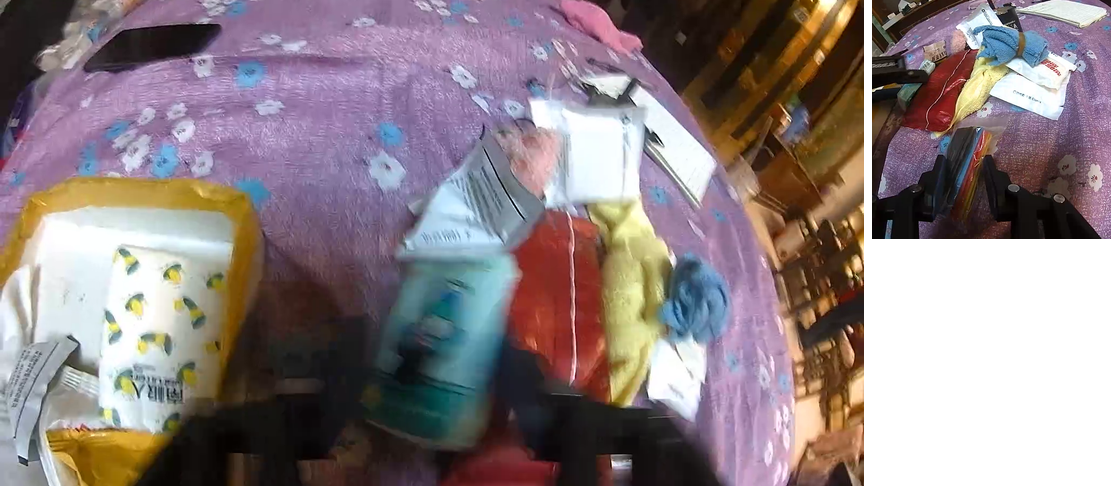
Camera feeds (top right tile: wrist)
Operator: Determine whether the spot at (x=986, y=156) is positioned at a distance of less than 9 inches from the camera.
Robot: yes
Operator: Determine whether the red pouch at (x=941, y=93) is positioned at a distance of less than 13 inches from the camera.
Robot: yes
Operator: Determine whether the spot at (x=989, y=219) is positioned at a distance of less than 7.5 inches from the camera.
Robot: yes
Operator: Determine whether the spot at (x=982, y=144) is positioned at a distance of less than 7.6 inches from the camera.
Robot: yes
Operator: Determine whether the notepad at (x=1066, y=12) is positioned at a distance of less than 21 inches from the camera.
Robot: yes
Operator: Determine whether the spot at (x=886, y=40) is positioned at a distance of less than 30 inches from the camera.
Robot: no
